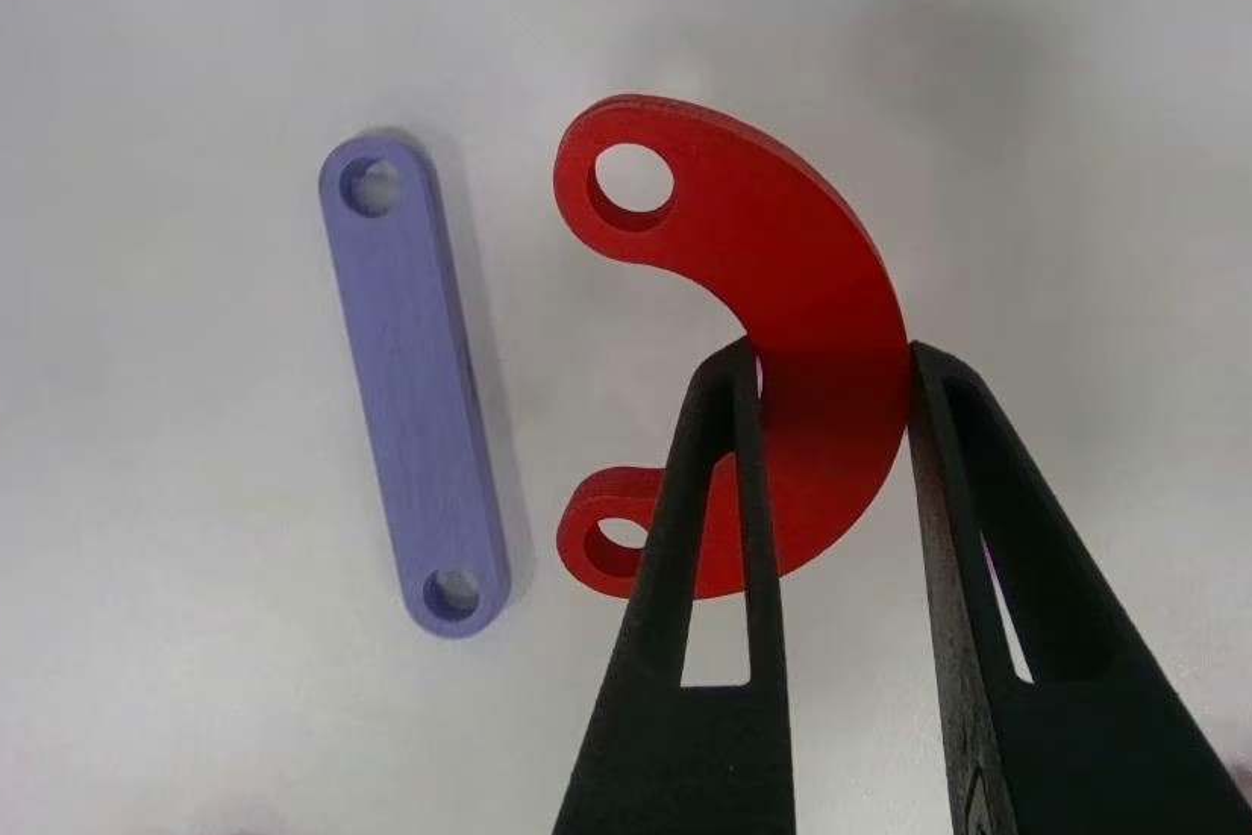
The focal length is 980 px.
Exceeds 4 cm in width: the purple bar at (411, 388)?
no
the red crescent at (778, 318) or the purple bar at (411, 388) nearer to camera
the red crescent
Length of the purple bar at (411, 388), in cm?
~8.8 cm
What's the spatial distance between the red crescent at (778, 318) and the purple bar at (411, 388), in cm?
~7.9 cm
